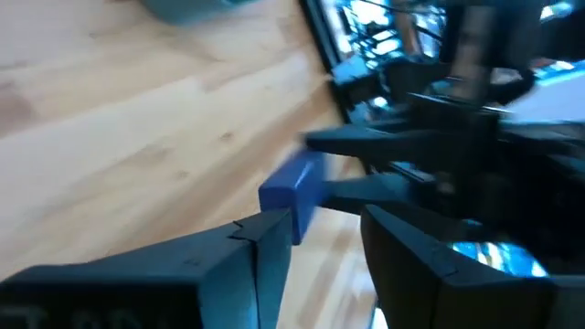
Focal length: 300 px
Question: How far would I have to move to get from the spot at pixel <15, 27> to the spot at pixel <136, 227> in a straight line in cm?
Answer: Roughly 15.7 centimetres.

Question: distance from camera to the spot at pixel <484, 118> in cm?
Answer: The camera is 14.0 centimetres from the spot at pixel <484, 118>.

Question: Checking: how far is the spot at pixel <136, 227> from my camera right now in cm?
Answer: Somewhere near 23.5 centimetres.

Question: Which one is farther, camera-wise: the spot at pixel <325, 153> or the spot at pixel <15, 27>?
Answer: The spot at pixel <15, 27>, it's more distant.

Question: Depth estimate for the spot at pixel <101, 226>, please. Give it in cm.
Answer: About 21.5 centimetres from the camera.

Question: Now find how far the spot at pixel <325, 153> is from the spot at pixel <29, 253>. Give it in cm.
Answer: The distance is about 19.1 centimetres.

